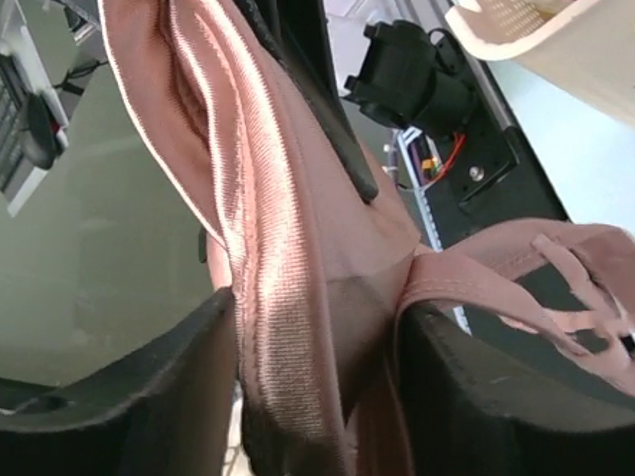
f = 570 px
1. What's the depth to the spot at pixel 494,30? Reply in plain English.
From the lens, the spot at pixel 494,30 is about 35.0 cm away.
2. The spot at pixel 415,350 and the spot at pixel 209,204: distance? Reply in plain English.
The 3D distance between the spot at pixel 415,350 and the spot at pixel 209,204 comes to 4.9 cm.
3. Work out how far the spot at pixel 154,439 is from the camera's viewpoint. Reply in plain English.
Judging by eye, the spot at pixel 154,439 is 7.5 cm from the camera.
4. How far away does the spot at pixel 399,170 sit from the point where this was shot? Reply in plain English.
The spot at pixel 399,170 appears at a camera distance of 65.4 cm.
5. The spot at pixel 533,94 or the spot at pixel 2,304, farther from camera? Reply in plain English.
Measured from the camera, the farther of the spot at pixel 533,94 and the spot at pixel 2,304 is the spot at pixel 2,304.
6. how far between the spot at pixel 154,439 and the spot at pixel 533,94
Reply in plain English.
The vector from the spot at pixel 154,439 to the spot at pixel 533,94 has a length of 52.6 cm.
